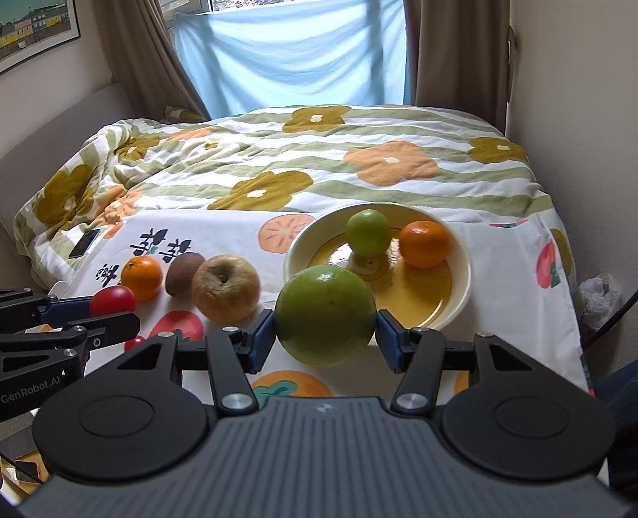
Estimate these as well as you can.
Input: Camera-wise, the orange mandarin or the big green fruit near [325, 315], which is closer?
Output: The big green fruit
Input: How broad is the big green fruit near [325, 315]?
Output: 1.7 in
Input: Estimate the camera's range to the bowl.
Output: 10.8 in
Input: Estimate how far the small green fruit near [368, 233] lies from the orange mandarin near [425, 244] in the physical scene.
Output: 2.4 in
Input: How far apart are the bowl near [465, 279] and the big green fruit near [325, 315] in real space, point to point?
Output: 8.3 in
